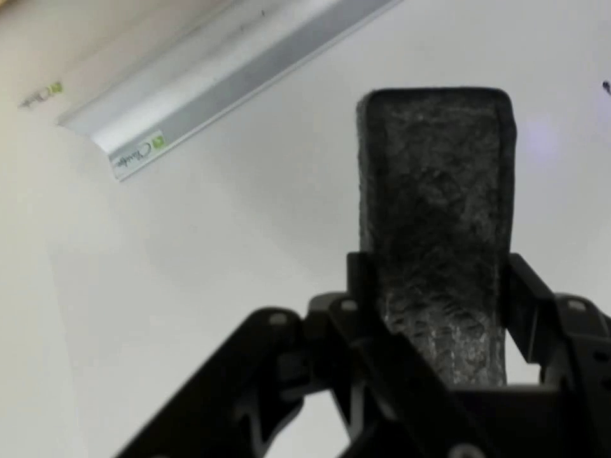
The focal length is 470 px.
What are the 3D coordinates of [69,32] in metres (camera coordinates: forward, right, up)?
(0.450, -0.215, 0.181)

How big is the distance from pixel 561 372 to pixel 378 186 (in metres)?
0.073

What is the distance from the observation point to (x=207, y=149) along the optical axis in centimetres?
35.5

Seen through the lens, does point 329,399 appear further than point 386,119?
Yes

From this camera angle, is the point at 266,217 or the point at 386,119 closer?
the point at 386,119

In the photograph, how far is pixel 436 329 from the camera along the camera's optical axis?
0.150 metres

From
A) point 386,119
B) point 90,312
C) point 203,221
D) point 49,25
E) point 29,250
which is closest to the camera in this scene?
point 386,119

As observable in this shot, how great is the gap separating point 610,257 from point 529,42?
5.57 inches

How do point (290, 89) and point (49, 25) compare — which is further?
point (49, 25)

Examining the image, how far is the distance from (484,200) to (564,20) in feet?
0.686

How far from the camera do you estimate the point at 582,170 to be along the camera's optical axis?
258 mm

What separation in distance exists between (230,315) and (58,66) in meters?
0.291

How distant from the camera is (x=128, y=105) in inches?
13.85

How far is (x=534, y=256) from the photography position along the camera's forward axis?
0.848 ft

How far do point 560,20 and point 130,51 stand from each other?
1.078ft

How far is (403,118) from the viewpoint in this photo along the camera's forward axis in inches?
5.59

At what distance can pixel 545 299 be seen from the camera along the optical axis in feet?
0.411

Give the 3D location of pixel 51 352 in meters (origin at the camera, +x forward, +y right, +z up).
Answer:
(0.384, -0.197, -0.097)

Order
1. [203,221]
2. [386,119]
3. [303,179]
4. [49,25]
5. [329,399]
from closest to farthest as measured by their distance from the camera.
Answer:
[386,119], [329,399], [303,179], [203,221], [49,25]

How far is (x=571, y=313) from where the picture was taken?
0.116m

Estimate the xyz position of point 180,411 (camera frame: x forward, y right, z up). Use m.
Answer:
(0.089, -0.023, -0.034)

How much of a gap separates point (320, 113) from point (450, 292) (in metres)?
0.206

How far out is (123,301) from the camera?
0.362 m
